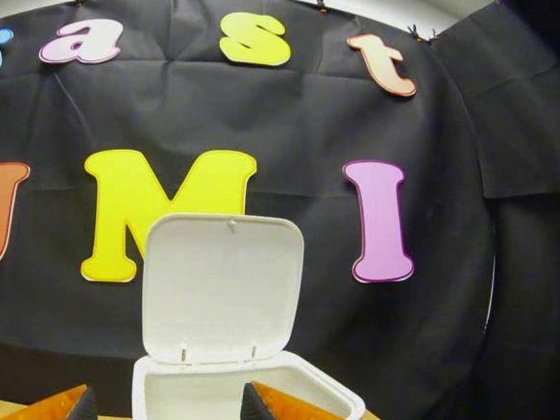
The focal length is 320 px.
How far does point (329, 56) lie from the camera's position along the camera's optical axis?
774 mm

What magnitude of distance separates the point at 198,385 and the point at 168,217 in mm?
212

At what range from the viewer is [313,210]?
0.636 meters

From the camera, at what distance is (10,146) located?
0.475m

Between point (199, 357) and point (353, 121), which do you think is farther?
point (353, 121)

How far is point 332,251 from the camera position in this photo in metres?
0.620

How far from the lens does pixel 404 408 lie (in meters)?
0.640

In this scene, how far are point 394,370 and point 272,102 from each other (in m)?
0.765

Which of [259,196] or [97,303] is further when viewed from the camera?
[259,196]

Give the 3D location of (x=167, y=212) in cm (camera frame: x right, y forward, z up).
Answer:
(-20.6, 55.0, -0.2)

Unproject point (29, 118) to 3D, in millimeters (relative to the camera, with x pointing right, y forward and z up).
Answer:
(-521, 506, 272)

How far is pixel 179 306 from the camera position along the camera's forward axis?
0.969ft

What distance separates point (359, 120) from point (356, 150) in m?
0.101

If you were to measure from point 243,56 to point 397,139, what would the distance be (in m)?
0.430

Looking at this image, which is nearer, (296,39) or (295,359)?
(295,359)

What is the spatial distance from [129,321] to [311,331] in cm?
36.1

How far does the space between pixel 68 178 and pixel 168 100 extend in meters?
0.287

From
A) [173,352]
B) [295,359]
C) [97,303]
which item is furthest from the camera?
[97,303]

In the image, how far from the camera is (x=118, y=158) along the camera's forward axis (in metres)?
0.546

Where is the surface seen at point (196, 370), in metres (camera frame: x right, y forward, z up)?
(-0.079, 0.281, -0.194)

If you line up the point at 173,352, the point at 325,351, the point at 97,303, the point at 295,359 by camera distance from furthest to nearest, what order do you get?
the point at 325,351 > the point at 97,303 > the point at 295,359 > the point at 173,352

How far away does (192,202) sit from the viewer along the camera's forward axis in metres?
0.569

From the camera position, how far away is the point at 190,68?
65.4 centimetres
